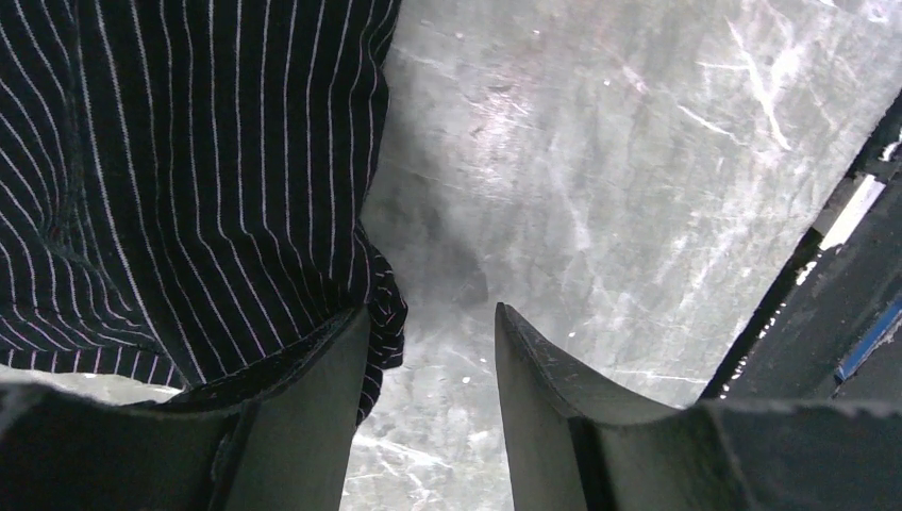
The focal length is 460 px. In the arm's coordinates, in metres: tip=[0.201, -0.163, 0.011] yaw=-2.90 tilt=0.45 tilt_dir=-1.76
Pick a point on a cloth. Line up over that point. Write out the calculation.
Cloth: at (193, 109)
Going straight down, the gripper lands at: (427, 298)
Error right in the image ≈ -0.058 m
Error up in the image ≈ 0.066 m
Image right, in the arm's axes = (cos(yaw), sin(yaw)) = (cos(-2.90), sin(-2.90)) = (-0.971, -0.239)
Image up, in the arm's axes = (-sin(yaw), cos(yaw)) = (0.239, -0.971)
Move = error right × image right + error up × image up = -0.058 × (-0.971, -0.239) + 0.066 × (0.239, -0.971) = (0.072, -0.050) m
Target = tip + move = (0.201, -0.163) + (0.072, -0.050) = (0.273, -0.213) m
Distance to move = √(0.072² + (-0.050)²) = 0.088 m
Lined up before moving (within 0.02 m)? 0.088 ≥ 0.02, so no
